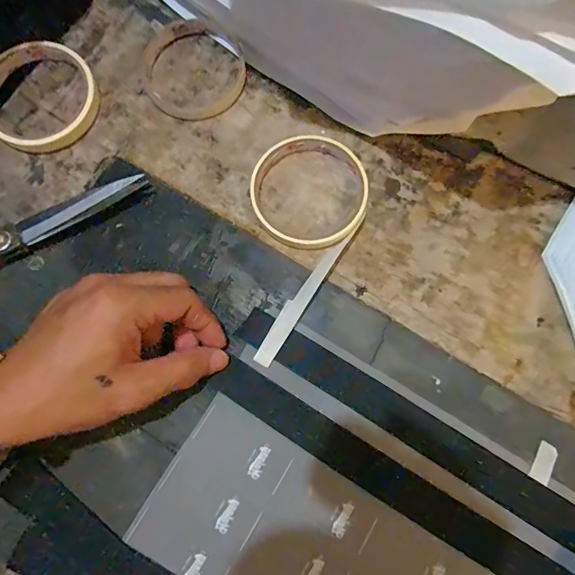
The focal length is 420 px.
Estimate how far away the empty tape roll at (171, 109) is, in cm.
33.7
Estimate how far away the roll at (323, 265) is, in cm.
30.4
